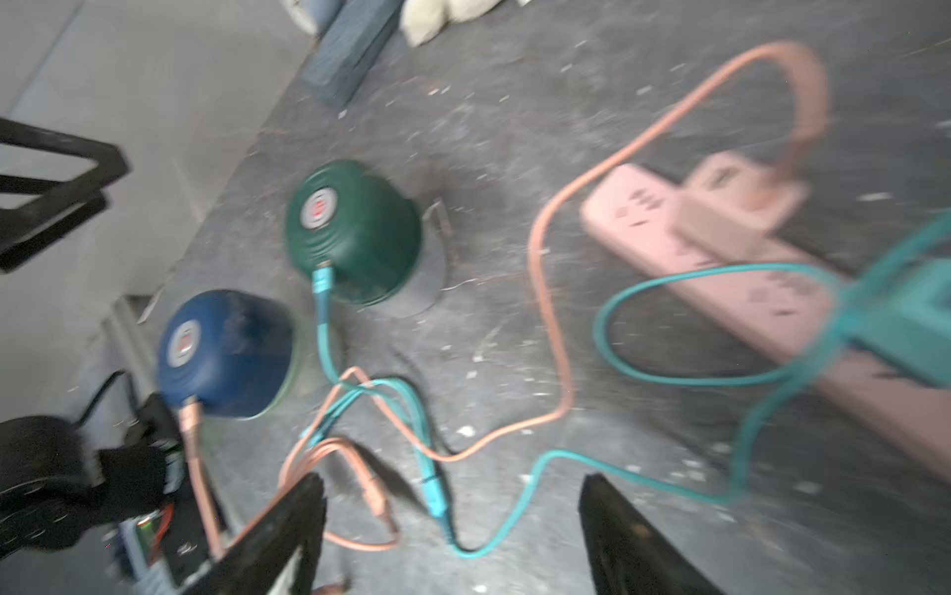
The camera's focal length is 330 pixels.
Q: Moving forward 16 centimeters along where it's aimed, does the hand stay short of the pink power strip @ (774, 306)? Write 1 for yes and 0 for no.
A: 0
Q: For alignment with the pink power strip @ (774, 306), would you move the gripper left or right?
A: right
